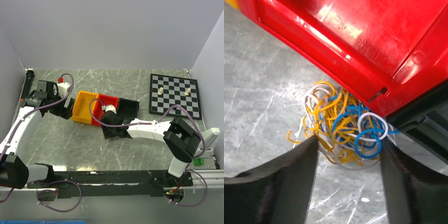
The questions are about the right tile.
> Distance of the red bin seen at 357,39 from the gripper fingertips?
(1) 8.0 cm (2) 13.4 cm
1
